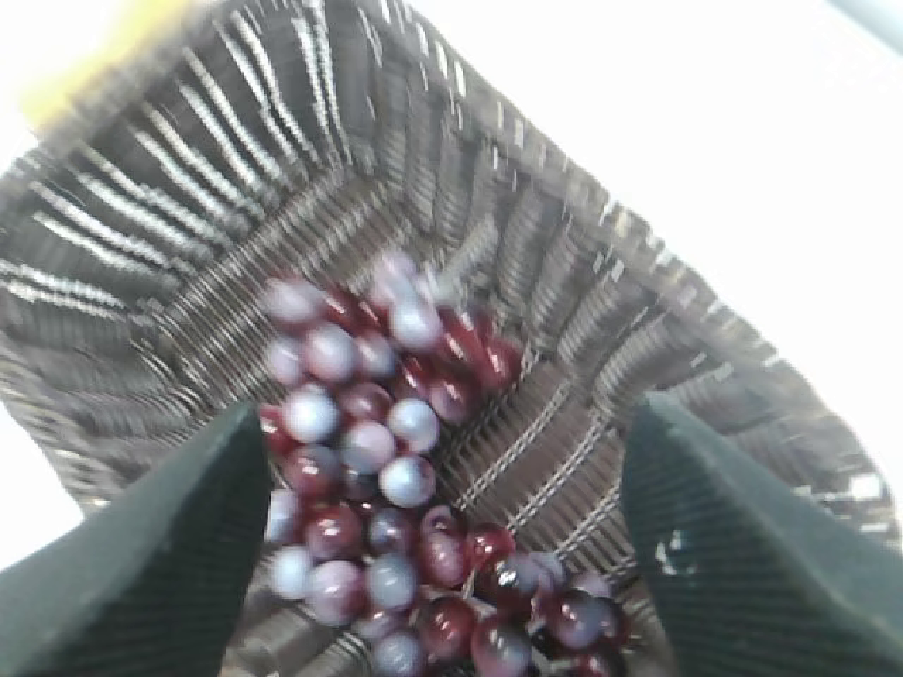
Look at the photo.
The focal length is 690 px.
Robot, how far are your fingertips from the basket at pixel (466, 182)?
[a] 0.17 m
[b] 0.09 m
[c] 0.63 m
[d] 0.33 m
[a]
